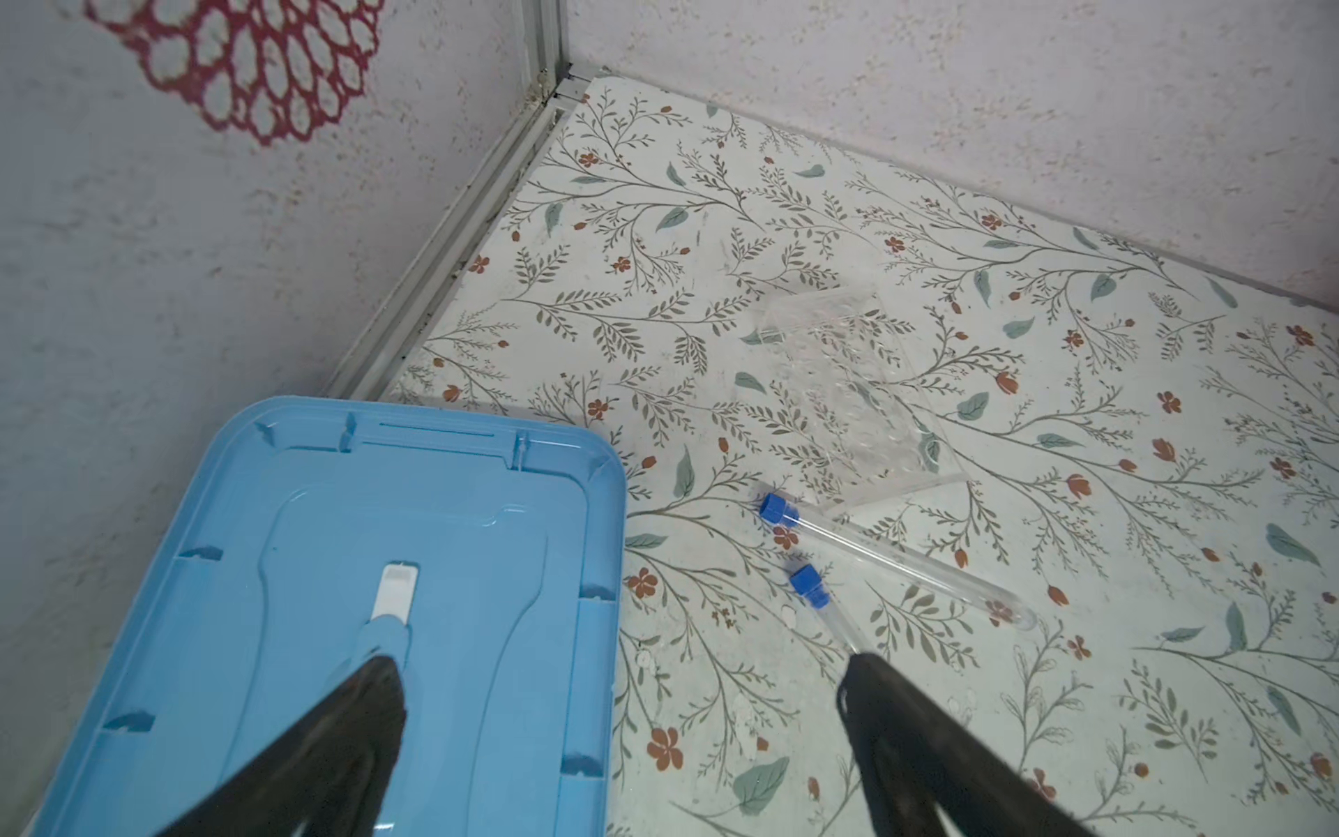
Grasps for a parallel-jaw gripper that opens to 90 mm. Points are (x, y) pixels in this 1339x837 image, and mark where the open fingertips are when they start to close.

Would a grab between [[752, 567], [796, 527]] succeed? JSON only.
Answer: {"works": false, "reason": "misses"}

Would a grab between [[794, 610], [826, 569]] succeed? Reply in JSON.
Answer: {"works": true}

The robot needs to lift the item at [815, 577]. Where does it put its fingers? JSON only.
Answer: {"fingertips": [[787, 611], [829, 567]]}

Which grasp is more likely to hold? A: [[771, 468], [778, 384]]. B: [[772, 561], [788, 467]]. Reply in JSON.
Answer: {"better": "B", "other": "misses"}

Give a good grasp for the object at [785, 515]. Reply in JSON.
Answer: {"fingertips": [[773, 542], [786, 485]]}

